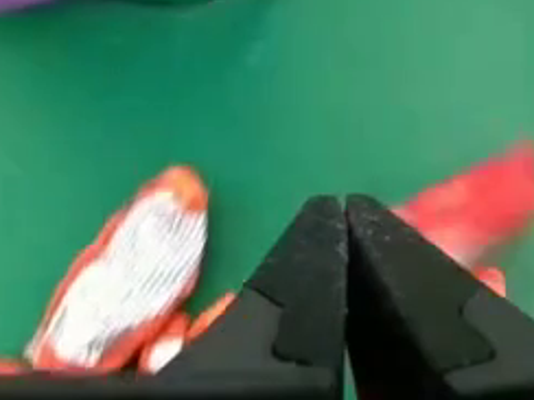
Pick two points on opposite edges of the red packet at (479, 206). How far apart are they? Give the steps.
Physical span: about 2.5 cm
Edge pixels: (463, 173), (498, 244)
Apparent span = sqrt((498 - 463)^2 + (244 - 173)^2) = 79 px
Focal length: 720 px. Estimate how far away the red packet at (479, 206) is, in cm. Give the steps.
Depth = focal length * physical span / apparent span = 720 * 2.5 / 79 = 22.8 cm
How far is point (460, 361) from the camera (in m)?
0.06
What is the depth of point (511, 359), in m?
0.06
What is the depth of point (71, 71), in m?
0.29
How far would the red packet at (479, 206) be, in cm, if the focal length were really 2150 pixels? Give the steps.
Depth = focal length * physical span / apparent span = 2150 * 2.5 / 79 = 68.0 cm
